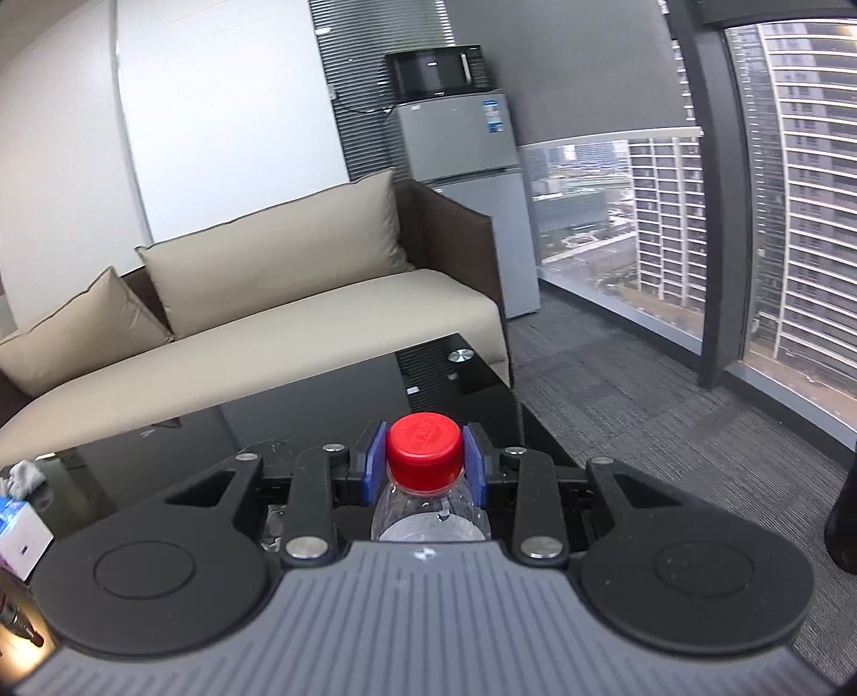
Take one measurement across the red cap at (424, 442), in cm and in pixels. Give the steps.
Physical size ≈ 2.6 cm
Edge pixels: (423, 413), (427, 492)
Size in the image = √((427 - 423)² + (492 - 413)²) = 79 px
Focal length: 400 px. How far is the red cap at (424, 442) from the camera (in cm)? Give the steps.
Depth = focal length · physical size / size in the image = 400 · 2.6 / 79 = 13.2 cm
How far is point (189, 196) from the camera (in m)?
1.41
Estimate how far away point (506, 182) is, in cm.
160.4
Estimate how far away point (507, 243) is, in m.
1.70
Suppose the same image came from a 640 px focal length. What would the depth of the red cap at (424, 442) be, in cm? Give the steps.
Depth = focal length · physical size / size in the image = 640 · 2.6 / 79 = 21.1 cm
